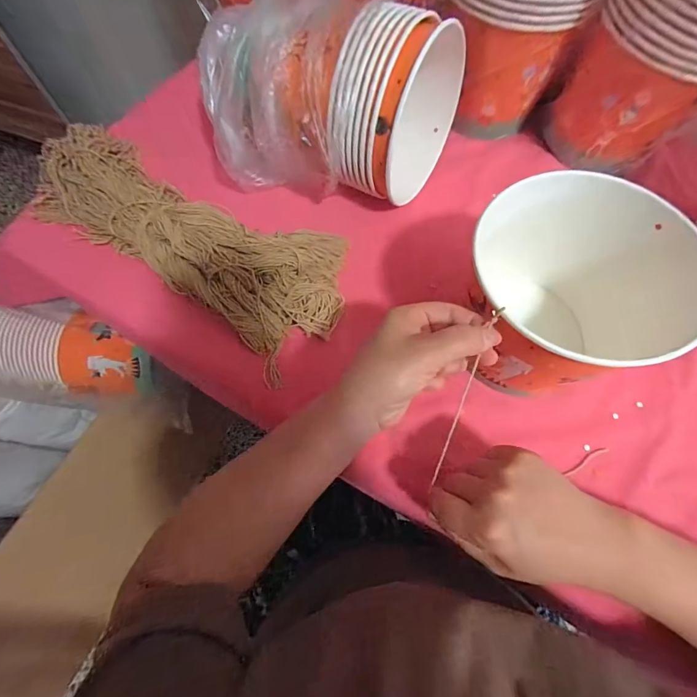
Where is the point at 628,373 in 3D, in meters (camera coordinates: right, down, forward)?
(0.274, 0.024, 0.356)

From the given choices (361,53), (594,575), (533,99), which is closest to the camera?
(594,575)

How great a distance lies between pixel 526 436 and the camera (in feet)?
1.111

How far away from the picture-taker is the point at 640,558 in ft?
0.725

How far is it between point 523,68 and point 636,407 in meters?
0.391

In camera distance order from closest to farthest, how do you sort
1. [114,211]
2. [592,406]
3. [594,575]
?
[594,575] < [592,406] < [114,211]

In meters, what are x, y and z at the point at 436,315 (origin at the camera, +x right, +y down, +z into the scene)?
(0.062, -0.024, 0.256)

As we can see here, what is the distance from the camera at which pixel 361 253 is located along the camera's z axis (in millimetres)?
404

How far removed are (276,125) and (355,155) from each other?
0.283 feet

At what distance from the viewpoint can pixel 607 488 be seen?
1.043 ft

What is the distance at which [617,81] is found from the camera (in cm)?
37.2

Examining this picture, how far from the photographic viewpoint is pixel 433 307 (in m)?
0.257

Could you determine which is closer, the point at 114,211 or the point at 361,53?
the point at 361,53

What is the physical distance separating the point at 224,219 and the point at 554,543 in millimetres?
405

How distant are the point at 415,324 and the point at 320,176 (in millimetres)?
236

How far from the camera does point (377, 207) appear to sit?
0.428 meters

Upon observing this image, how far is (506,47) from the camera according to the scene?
391 mm

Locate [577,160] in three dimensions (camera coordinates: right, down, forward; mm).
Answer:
(291, -239, 456)

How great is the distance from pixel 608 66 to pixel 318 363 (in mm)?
430

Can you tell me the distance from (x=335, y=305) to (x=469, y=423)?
0.572ft

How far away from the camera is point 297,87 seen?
1.110ft

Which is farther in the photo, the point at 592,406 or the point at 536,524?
the point at 592,406

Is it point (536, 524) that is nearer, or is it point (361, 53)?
point (536, 524)
